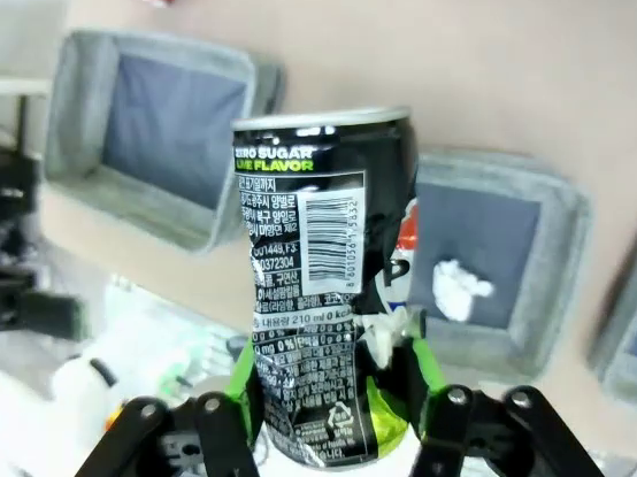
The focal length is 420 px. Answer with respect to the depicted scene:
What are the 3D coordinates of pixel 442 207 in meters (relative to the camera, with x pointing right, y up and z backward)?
(0.134, 0.033, -0.440)

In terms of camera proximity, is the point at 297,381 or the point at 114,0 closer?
the point at 297,381

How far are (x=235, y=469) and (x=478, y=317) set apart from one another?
1.423 feet

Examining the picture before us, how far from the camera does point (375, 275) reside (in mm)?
113

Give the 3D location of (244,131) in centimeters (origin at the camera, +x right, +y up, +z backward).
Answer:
(-1.8, 2.6, -10.0)

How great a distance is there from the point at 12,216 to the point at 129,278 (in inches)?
54.16

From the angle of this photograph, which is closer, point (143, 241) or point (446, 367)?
point (446, 367)

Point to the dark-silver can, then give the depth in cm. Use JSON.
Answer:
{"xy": [321, 252], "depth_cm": 10.7}

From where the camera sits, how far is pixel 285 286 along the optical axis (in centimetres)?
11.0

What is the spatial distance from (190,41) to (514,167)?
1.171ft

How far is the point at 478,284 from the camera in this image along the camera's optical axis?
439 mm

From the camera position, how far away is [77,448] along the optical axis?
0.45m

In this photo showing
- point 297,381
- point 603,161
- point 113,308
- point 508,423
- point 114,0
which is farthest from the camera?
point 113,308

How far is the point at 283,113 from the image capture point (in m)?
0.47

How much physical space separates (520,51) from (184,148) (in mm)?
415

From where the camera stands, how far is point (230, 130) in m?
0.48

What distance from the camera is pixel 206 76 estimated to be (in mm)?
474

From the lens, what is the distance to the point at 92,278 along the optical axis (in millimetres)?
1715
